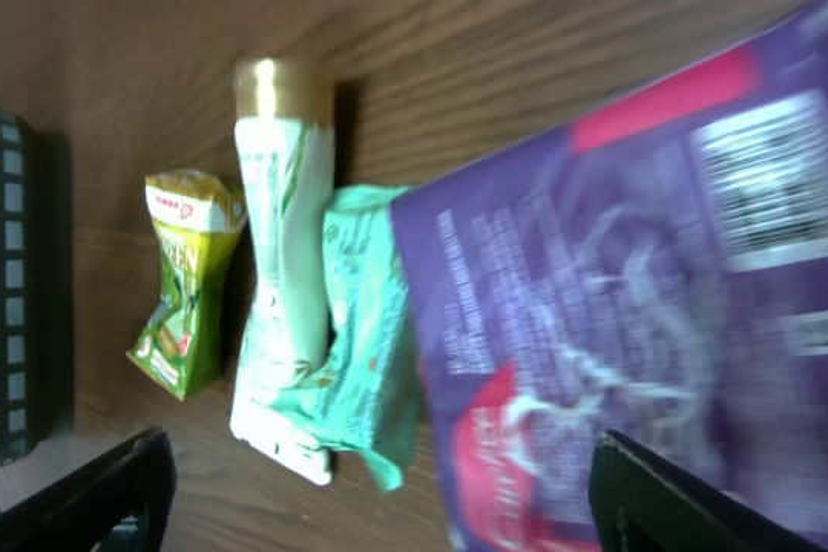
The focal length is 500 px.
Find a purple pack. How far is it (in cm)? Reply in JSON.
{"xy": [637, 258], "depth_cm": 11.6}
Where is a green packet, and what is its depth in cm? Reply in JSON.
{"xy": [197, 212], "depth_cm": 27.2}
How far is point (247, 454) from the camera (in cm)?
32.3
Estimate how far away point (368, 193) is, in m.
0.24
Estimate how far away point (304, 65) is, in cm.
22.7
